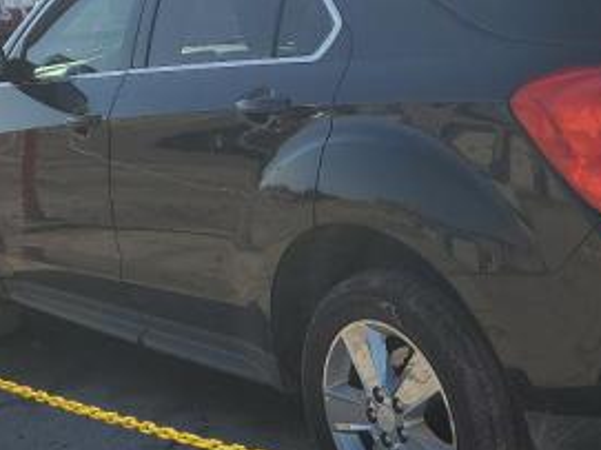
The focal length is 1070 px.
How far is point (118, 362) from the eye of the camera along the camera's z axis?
4.94 meters

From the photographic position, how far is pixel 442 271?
256 centimetres

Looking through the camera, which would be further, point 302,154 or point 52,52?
point 52,52

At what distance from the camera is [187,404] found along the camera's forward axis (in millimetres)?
4302

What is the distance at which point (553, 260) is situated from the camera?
232 cm

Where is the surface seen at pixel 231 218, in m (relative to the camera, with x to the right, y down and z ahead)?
(-0.20, -0.02, 3.24)

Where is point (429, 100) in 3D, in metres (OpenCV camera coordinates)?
(0.31, -0.30, 2.58)

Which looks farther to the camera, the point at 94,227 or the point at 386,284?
the point at 94,227

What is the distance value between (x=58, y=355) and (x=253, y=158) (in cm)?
238

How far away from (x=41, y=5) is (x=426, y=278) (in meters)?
2.41

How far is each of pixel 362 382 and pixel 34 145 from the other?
75.2 inches

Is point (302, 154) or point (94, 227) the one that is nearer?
point (302, 154)

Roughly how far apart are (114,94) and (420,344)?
162cm

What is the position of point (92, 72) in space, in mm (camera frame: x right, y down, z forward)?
(-741, -554, 3991)

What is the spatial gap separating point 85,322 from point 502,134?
7.57ft

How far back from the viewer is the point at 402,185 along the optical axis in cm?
262

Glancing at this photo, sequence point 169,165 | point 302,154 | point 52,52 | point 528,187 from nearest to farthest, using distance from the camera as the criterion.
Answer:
point 528,187 → point 302,154 → point 169,165 → point 52,52

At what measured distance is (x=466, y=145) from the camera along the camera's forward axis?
2478 millimetres

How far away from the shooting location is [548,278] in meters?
2.33

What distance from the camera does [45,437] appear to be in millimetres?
4196

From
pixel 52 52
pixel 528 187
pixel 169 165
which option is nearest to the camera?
pixel 528 187

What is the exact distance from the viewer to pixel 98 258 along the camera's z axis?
4016mm
